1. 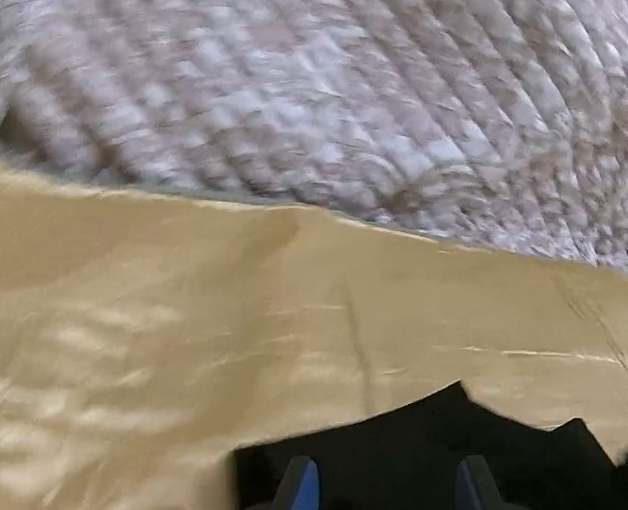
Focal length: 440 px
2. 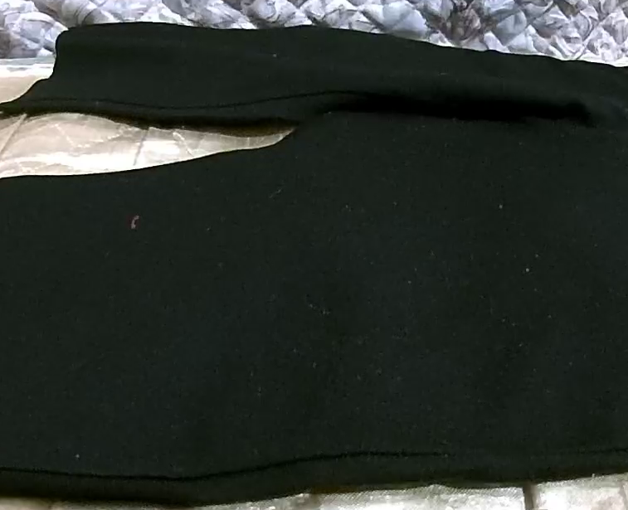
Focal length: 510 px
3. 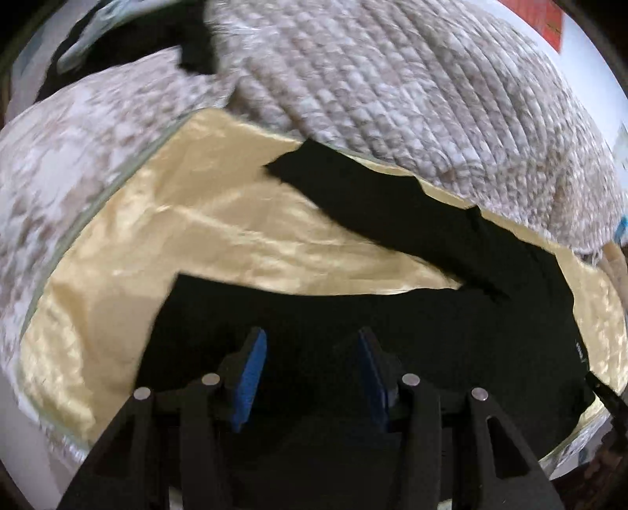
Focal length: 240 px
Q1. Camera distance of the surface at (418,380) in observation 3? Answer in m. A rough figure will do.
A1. 0.07 meters.

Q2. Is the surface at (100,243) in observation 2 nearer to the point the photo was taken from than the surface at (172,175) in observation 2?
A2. Yes.

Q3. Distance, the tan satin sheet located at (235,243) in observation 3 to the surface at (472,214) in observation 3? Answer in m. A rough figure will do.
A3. 0.35 meters.

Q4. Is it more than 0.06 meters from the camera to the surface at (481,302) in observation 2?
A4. Yes.

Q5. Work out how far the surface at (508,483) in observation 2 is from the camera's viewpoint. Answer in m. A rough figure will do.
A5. 0.11 meters.

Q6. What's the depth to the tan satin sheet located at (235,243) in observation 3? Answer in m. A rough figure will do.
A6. 0.21 meters.

